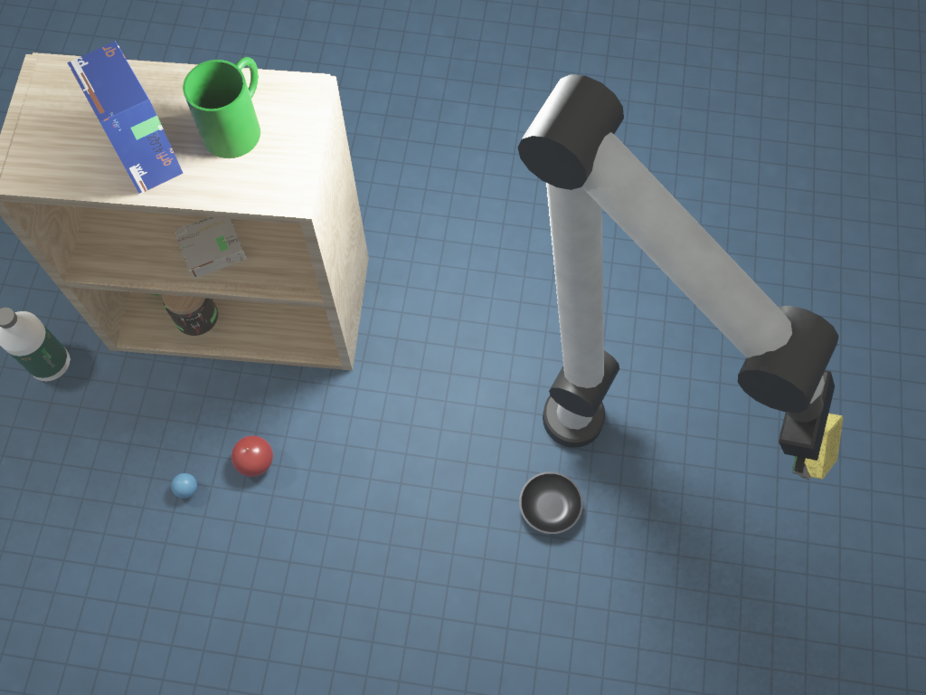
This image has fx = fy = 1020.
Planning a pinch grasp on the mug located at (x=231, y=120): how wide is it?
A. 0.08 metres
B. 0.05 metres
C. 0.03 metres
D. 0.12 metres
A
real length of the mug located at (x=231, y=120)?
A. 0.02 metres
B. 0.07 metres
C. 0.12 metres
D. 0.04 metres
C
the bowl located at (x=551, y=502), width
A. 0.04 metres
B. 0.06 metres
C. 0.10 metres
C
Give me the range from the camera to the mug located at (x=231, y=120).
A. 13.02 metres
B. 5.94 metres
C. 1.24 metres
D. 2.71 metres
C
